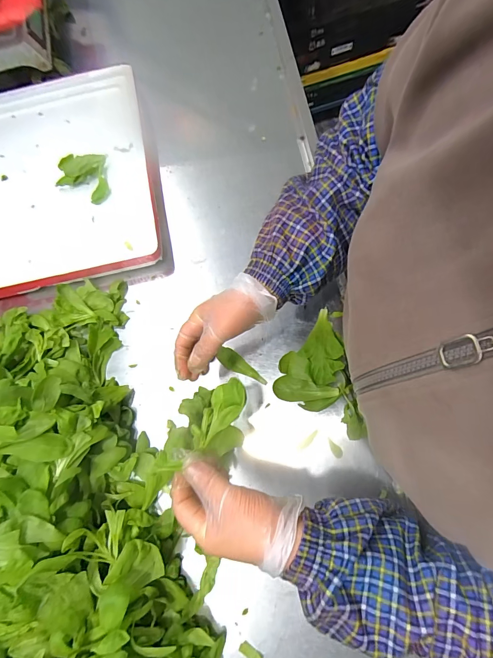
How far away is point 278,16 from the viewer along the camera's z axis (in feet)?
2.23

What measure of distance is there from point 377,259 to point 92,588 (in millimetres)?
447

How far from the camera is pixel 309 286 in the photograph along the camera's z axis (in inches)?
13.84

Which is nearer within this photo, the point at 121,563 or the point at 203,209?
the point at 121,563

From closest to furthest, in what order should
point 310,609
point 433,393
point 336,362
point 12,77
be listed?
point 433,393 → point 310,609 → point 336,362 → point 12,77

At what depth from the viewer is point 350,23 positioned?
1287mm

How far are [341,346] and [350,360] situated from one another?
196 mm

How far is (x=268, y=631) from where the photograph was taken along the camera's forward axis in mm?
392

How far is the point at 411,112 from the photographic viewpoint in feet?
0.72

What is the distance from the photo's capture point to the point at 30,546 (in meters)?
0.33

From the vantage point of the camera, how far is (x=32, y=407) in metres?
0.36

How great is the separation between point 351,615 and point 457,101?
0.34m

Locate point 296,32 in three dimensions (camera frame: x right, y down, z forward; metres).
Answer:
(0.185, -1.085, 1.276)

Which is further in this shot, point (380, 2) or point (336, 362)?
point (380, 2)

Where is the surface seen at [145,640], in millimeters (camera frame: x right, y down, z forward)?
(-115, 358, 357)

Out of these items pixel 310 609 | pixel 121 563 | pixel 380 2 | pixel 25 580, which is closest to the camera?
pixel 310 609

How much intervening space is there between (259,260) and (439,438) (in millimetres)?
234

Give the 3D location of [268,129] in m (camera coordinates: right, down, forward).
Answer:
(0.040, -0.349, 0.602)

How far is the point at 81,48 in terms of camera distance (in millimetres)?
807

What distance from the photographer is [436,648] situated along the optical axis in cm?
23.3

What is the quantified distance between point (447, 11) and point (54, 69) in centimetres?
74.5

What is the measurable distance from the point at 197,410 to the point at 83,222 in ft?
1.35

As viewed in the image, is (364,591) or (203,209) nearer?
(364,591)
